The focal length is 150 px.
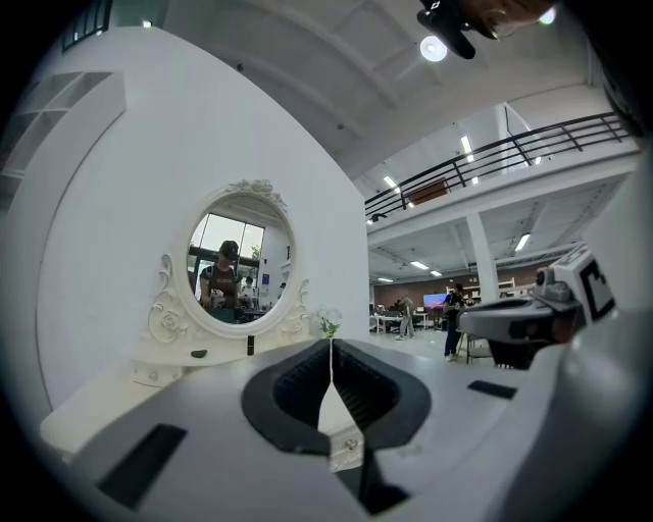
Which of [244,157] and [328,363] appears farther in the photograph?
[244,157]

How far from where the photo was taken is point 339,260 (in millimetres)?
959

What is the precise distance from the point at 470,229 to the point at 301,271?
2.802 meters

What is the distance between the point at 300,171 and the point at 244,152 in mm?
354

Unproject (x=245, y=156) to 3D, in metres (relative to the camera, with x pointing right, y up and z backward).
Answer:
(-0.420, 0.534, -0.629)

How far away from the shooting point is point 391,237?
3147 mm

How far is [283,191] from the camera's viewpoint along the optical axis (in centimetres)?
75.2

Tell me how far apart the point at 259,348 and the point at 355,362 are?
2.012 feet

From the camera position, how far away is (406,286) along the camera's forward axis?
18.841ft

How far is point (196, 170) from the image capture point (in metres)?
0.470

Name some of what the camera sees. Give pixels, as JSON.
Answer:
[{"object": "oval mirror", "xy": [240, 268]}]

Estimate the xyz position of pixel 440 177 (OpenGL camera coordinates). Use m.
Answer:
(2.513, 1.908, -2.769)

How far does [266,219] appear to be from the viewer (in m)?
0.705

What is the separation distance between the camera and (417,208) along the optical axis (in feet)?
8.827

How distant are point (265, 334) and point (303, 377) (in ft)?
1.949

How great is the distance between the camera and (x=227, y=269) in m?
0.556

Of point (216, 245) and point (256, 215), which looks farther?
point (256, 215)

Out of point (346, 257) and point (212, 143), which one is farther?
point (346, 257)
